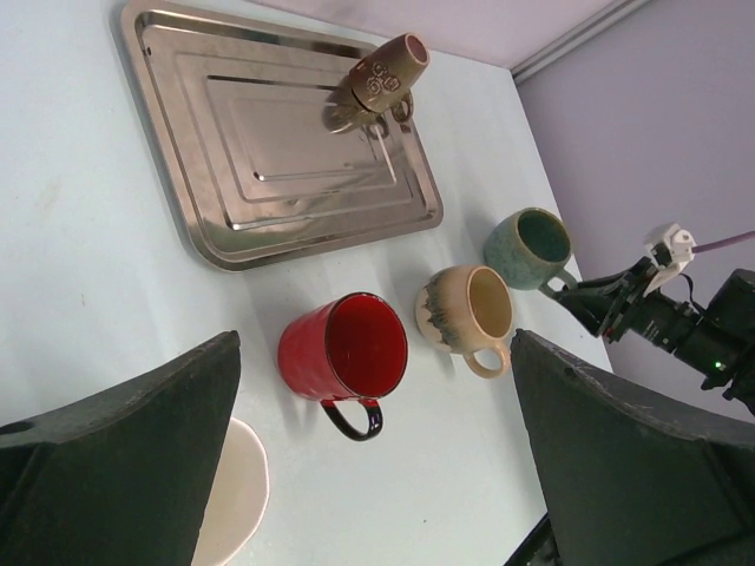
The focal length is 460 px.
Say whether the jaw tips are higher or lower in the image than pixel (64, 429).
In the image, the jaw tips appear higher than pixel (64, 429).
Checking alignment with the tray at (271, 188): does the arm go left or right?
Left, I think.
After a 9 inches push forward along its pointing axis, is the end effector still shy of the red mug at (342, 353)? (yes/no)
no
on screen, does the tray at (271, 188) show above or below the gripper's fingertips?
In the picture, the tray at (271, 188) is above the gripper's fingertips.
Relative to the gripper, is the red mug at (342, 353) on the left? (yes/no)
yes
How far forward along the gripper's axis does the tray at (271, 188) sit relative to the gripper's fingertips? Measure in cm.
I'd say 28.7 centimetres.
